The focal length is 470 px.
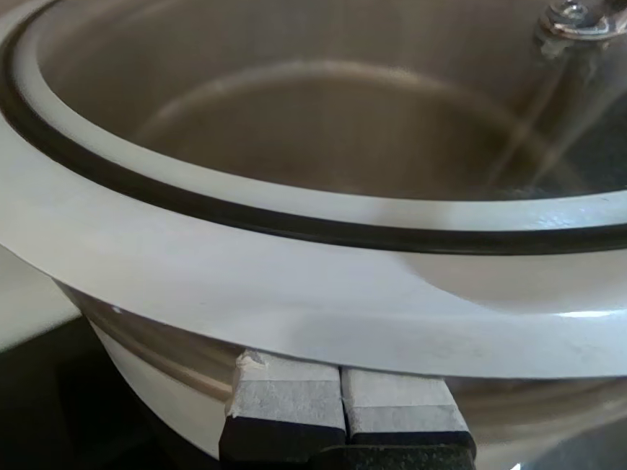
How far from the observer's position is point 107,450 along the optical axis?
8.32 inches

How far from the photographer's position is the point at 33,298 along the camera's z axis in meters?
0.173

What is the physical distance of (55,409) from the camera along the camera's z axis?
22.2 centimetres

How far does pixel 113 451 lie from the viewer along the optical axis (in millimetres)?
211

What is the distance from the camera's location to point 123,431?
217 millimetres

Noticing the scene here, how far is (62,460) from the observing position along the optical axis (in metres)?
0.208

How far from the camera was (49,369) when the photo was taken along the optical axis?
235 millimetres
